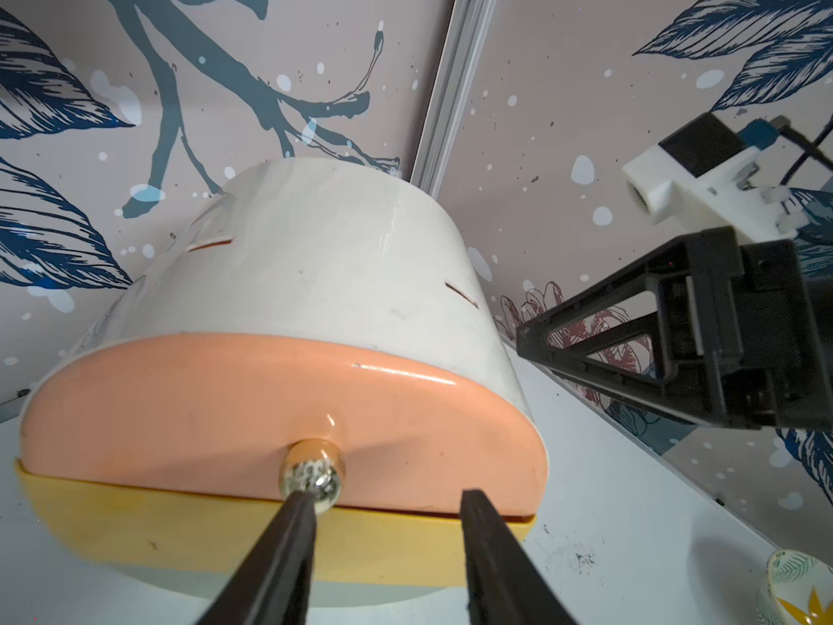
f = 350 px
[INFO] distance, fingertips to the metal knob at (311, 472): 23mm
